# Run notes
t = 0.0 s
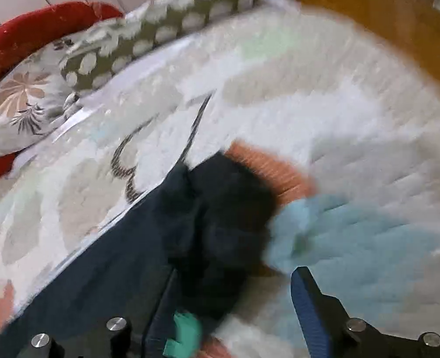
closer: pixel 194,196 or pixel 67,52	pixel 194,196
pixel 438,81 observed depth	31.4 inches
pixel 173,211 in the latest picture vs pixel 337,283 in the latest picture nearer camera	pixel 337,283 in the latest picture
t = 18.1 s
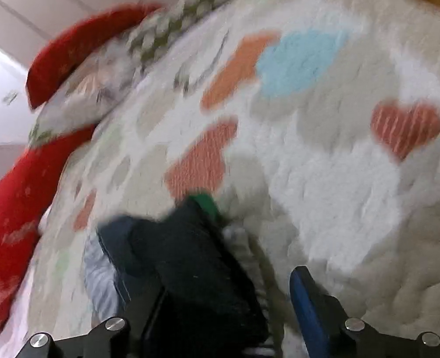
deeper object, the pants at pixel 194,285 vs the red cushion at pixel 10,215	the red cushion
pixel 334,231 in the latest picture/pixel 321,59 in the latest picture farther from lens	pixel 321,59 in the latest picture
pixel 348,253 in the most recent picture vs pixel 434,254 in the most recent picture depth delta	1.1 inches
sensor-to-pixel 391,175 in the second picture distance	4.5 inches
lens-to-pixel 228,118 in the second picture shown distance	9.4 inches
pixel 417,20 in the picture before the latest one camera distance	41.5 inches
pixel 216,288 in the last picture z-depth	4.1 inches
